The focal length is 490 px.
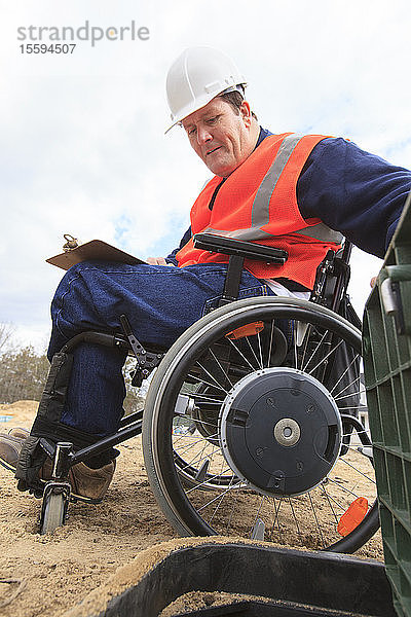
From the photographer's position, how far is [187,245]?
241 cm

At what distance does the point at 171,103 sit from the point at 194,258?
68cm

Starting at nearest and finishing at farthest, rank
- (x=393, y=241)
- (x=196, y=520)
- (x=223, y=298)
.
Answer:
(x=393, y=241)
(x=196, y=520)
(x=223, y=298)

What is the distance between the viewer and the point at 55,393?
5.59 ft

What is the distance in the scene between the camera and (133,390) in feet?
30.2

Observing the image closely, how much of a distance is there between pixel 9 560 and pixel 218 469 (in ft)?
7.34

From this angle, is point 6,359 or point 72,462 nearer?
point 72,462

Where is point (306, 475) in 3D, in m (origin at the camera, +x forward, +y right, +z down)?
(1.48, 0.30, 0.50)

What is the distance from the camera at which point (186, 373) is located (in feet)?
4.78

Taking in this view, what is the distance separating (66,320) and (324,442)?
0.96 meters

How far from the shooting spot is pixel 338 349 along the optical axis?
189 centimetres

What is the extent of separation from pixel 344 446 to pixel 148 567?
3.79 ft

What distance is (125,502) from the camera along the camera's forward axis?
2150 millimetres

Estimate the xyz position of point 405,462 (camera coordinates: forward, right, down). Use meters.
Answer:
(0.71, 0.29, 0.22)

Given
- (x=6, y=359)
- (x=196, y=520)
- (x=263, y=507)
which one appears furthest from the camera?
(x=6, y=359)

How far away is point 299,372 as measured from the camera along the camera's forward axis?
1532 millimetres

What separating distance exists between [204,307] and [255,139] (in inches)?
33.8

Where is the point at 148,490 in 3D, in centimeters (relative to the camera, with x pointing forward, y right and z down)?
(250, -29, 92)

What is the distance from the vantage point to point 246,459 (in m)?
1.44

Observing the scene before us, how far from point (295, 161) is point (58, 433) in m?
1.26

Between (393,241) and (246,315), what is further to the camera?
(246,315)

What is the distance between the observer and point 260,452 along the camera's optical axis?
1447mm

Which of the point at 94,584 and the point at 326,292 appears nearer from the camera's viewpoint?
the point at 94,584
